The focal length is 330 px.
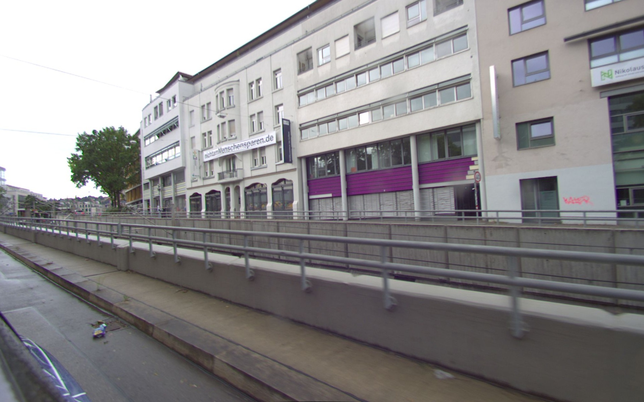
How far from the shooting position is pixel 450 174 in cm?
2260

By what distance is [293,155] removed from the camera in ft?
102

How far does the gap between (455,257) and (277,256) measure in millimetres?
8266

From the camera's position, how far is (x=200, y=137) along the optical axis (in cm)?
4176

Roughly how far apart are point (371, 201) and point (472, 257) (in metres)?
16.9

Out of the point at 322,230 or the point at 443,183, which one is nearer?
the point at 322,230

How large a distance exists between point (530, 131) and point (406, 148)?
11041 mm

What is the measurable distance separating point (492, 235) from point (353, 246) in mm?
4958

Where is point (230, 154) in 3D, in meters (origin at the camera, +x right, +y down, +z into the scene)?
(-9.42, -4.78, 36.44)

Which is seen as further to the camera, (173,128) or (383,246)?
(173,128)

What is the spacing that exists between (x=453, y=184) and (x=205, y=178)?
30.1m

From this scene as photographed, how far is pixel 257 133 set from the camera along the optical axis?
34.5 metres

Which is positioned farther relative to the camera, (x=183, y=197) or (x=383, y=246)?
(x=183, y=197)

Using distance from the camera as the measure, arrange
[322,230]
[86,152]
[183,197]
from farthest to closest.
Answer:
[86,152]
[183,197]
[322,230]

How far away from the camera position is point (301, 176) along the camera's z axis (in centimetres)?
3125

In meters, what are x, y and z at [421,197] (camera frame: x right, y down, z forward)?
(7.53, -0.17, 24.06)

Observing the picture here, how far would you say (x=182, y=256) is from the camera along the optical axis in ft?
73.0

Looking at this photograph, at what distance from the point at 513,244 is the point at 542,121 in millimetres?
13153

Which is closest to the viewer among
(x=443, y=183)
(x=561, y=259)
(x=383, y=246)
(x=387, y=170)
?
(x=561, y=259)

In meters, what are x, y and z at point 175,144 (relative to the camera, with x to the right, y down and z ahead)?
(-19.14, -7.35, 45.40)

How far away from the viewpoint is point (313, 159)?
31.9m

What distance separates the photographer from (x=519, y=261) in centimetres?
921

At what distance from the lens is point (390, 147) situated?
28.0 m
